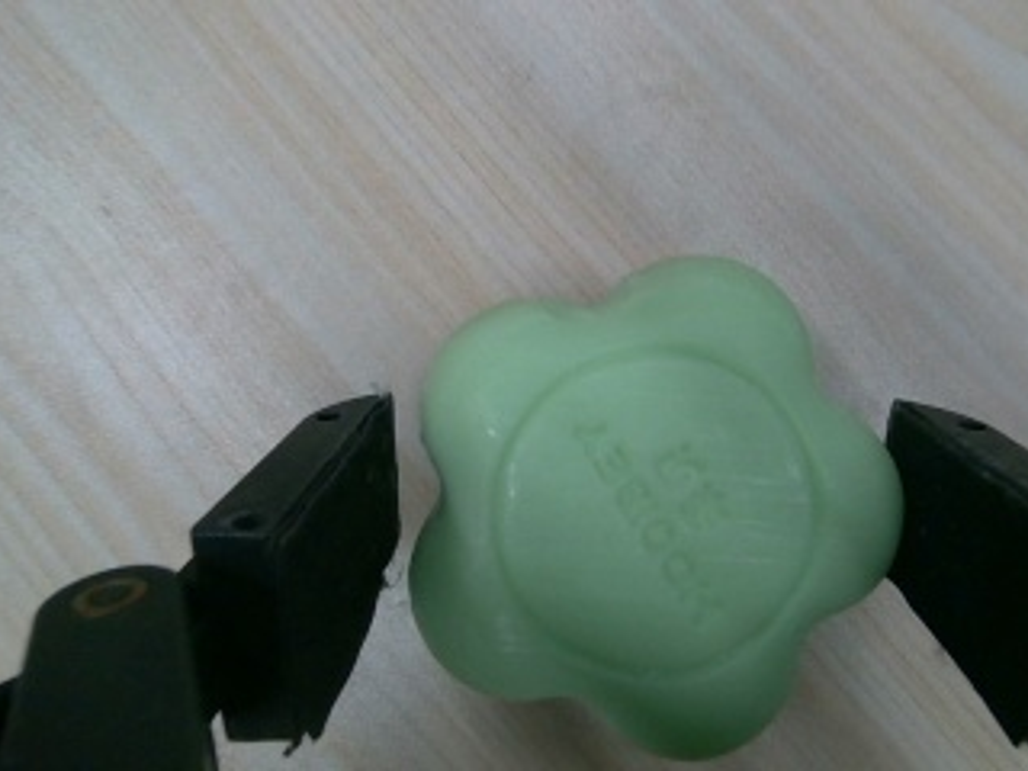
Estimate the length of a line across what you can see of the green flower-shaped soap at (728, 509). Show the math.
True span ≈ 5.0 cm
Edge pixels: (444, 488), (898, 523)
Span in the image = √((898 − 444)² + (523 − 488)²) = 455 px
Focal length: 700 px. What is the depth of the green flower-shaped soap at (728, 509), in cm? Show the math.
Depth = focal length × true span ÷ span in the image = 700 × 5.0 ÷ 455 = 7.7 cm
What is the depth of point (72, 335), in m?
0.116
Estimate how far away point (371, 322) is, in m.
0.119
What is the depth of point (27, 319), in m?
0.116
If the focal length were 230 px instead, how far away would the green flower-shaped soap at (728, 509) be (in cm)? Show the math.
Depth = focal length × true span ÷ span in the image = 230 × 5.0 ÷ 455 = 2.5 cm
